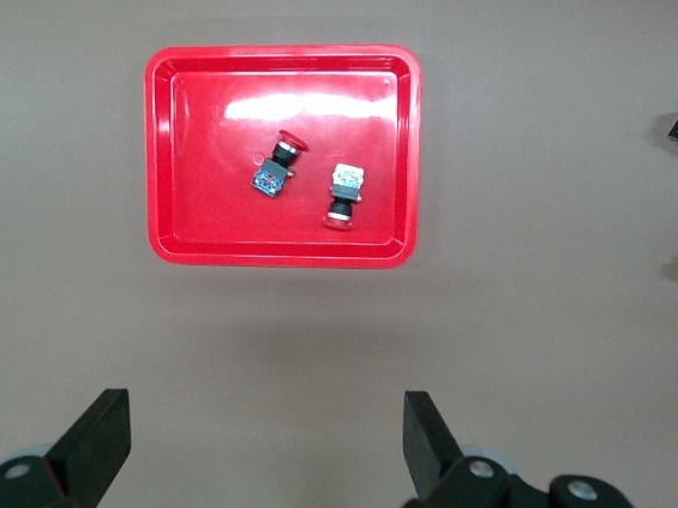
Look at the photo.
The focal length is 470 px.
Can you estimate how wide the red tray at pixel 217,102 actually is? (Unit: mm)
The red tray at pixel 217,102: about 329mm.
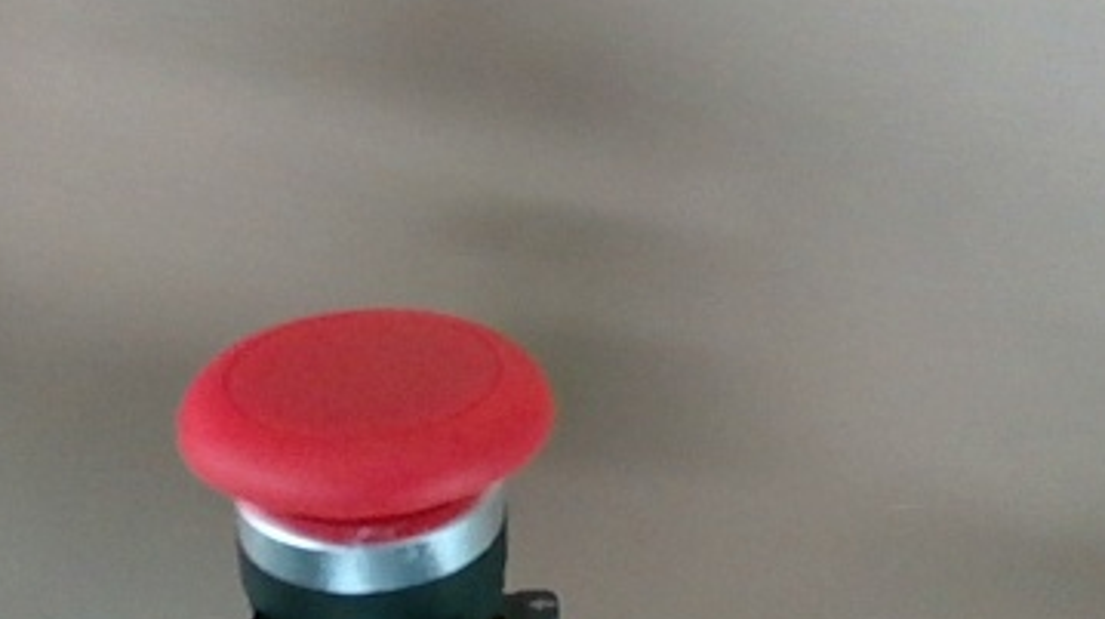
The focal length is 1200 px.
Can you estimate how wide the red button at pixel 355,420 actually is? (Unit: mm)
The red button at pixel 355,420: about 40mm.
